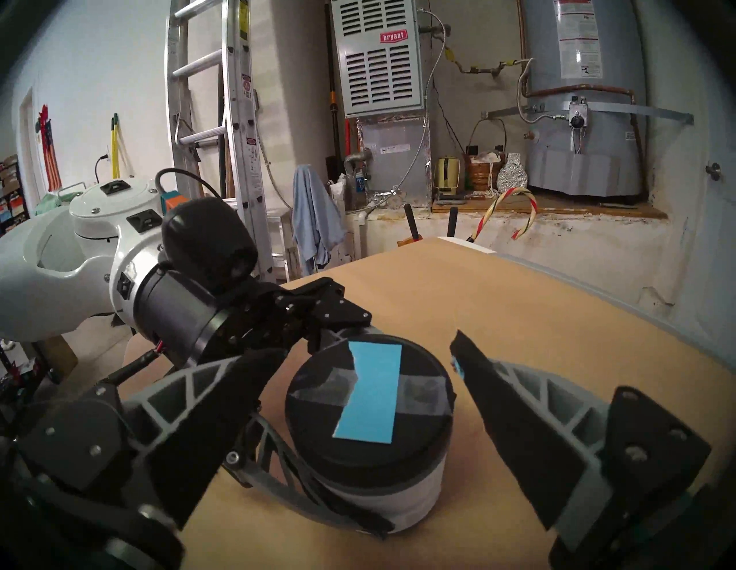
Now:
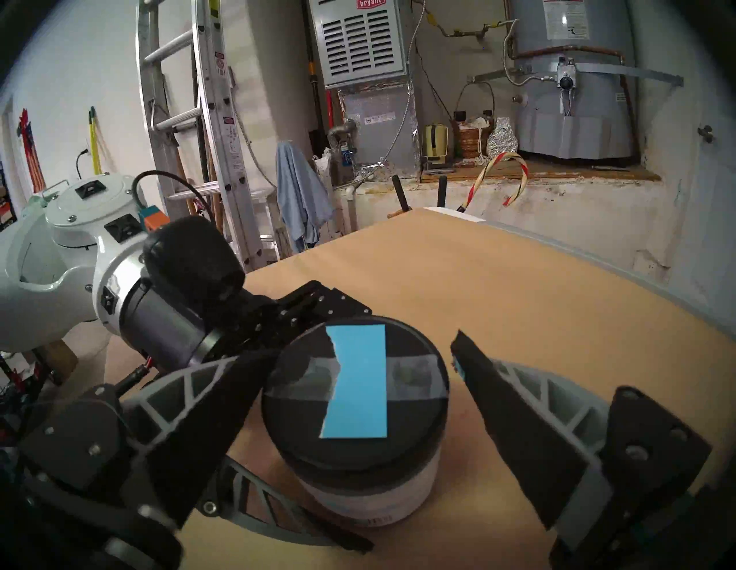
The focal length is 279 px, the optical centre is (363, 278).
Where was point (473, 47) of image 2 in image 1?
[489, 85]
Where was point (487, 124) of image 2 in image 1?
[498, 159]
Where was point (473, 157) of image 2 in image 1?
[484, 190]
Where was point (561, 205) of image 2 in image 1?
[569, 240]
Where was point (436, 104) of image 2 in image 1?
[450, 138]
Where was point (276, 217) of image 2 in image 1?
[288, 237]
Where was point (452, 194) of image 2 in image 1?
[462, 225]
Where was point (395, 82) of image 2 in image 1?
[411, 115]
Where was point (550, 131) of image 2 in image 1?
[560, 168]
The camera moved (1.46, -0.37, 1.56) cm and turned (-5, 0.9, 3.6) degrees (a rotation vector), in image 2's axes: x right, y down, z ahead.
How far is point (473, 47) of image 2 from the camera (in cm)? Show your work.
Match in image 1: (489, 85)
Lens distortion: too large to triangulate
Depth by eye ≈ 144.0 cm
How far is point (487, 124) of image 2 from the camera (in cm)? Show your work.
Match in image 1: (498, 159)
Lens distortion: too large to triangulate
Depth by eye ≈ 133.7 cm
